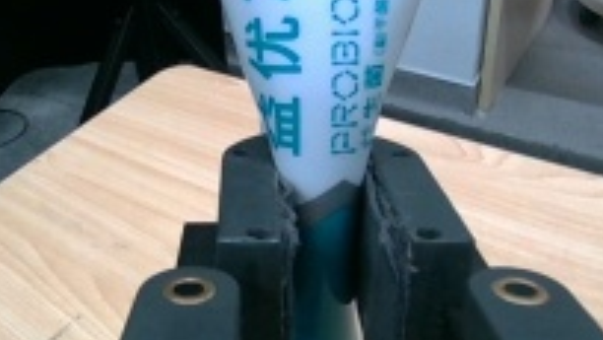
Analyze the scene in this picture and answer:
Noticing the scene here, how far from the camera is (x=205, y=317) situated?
0.217 feet

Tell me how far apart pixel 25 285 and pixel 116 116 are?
0.609 feet

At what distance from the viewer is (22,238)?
0.41 metres

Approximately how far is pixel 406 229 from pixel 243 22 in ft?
0.11

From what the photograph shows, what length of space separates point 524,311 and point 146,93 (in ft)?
1.69

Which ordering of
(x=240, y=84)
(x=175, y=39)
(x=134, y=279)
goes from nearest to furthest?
(x=134, y=279) < (x=240, y=84) < (x=175, y=39)

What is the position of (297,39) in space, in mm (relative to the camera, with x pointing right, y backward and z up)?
(-1, -80, 16)

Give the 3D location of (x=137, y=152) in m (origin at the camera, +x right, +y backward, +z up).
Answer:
(-0.126, -0.483, 0.013)

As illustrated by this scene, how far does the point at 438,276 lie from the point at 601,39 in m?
1.90

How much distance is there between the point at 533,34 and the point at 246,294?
182.4cm

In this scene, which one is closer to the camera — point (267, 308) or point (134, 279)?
point (267, 308)

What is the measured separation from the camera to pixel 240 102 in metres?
0.53

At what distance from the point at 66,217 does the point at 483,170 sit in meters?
0.28

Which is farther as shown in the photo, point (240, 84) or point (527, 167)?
point (240, 84)

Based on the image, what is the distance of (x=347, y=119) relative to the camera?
8.6cm

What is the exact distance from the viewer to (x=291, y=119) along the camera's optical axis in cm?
8.6

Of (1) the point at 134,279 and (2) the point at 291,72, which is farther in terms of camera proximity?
(1) the point at 134,279

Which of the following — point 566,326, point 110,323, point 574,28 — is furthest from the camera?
point 574,28

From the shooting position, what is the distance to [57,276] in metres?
0.39

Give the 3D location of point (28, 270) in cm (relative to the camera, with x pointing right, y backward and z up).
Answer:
(-17.1, -39.1, -6.3)

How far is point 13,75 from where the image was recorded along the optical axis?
5.066 ft

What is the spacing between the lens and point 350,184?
0.09m

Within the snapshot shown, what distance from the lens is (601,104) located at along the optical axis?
153.2cm
